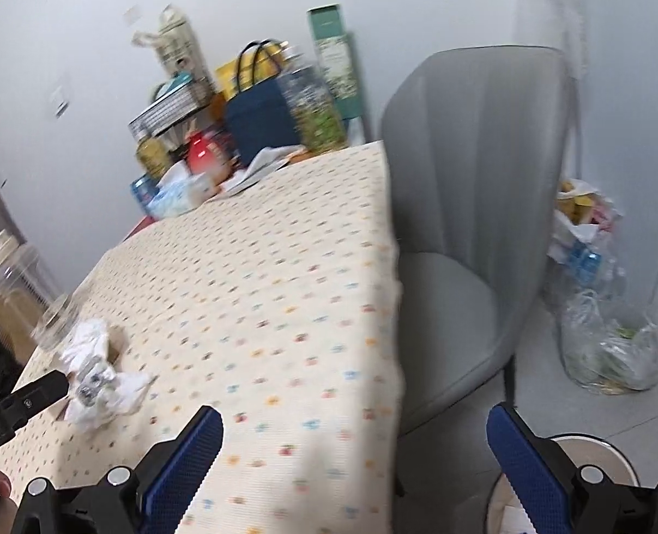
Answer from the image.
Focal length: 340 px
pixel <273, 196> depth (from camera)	51.5 cm.
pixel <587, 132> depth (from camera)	78.9 cm.
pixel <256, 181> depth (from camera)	63.2 cm.
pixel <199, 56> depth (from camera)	85.8 cm.
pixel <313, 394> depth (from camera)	19.9 cm.
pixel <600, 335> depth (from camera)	66.0 cm.
